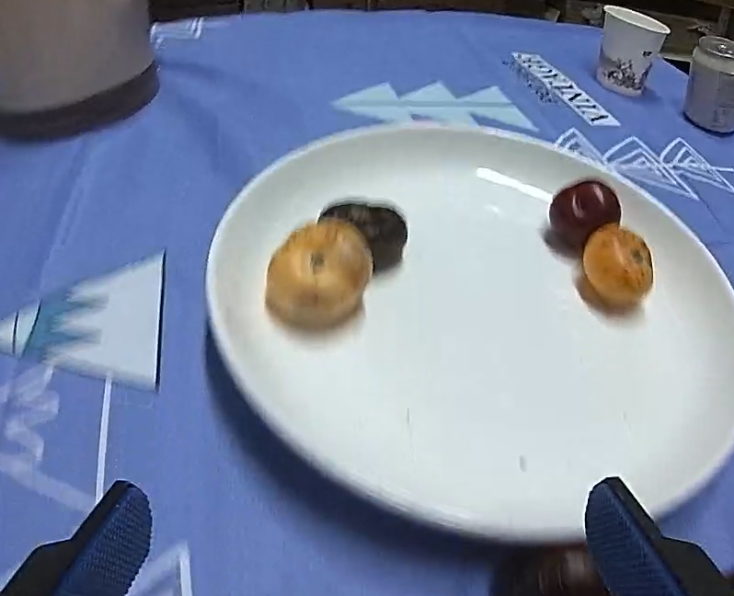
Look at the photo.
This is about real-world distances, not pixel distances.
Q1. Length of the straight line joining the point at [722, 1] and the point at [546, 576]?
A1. 1.781 m

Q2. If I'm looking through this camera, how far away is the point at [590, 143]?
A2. 0.427 m

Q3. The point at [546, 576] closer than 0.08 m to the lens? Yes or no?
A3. no

